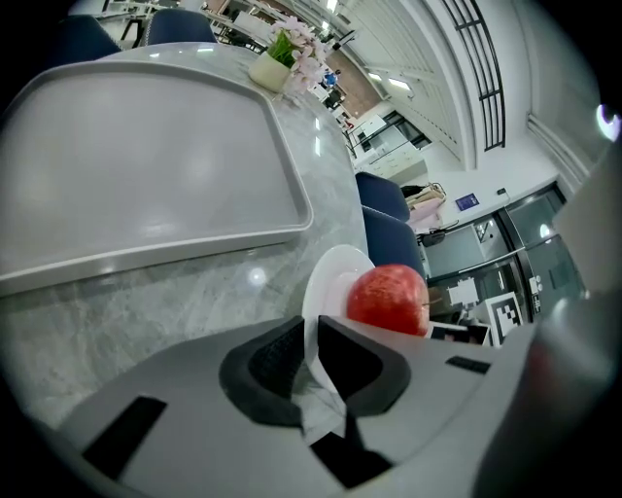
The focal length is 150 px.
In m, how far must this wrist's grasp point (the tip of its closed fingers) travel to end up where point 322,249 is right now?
0.104

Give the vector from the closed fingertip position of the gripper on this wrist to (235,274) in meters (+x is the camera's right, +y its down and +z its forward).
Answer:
(-0.069, -0.030, 0.001)

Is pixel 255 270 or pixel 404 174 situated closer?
pixel 255 270

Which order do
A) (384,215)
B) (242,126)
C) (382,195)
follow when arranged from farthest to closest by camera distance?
(382,195), (384,215), (242,126)

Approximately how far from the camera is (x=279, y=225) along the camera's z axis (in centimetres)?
14.3

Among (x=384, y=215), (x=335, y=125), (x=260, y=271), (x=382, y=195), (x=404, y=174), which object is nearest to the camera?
(x=260, y=271)

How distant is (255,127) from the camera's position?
0.532 feet

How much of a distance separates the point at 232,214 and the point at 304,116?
426mm

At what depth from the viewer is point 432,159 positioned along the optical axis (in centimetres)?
284.3

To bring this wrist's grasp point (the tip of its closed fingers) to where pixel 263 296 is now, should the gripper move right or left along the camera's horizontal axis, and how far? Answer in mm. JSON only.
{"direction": "left", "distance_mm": 49}

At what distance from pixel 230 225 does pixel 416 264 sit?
409 millimetres

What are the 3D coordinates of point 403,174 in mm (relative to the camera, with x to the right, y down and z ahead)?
(2327, -1805, 3108)

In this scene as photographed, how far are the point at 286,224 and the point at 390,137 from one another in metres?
5.966

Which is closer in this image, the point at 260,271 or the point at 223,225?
the point at 223,225

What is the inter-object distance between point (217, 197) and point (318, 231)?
0.441 feet

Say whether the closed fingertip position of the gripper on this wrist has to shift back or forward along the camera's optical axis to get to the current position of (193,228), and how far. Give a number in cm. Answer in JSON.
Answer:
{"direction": "back", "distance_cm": 2.2}

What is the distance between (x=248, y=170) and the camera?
0.450 ft

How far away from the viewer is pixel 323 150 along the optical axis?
331mm

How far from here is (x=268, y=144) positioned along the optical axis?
0.170m

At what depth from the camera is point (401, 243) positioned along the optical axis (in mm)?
363

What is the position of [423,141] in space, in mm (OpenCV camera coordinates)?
(3582, -3354, 3398)

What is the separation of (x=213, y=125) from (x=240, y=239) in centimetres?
14.4

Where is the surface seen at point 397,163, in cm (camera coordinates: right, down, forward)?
(220.8, -212.3, 316.3)

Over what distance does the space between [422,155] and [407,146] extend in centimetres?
55.1

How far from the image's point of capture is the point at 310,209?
0.158 metres

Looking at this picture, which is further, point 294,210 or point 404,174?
point 404,174

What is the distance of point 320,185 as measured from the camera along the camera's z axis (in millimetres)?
256
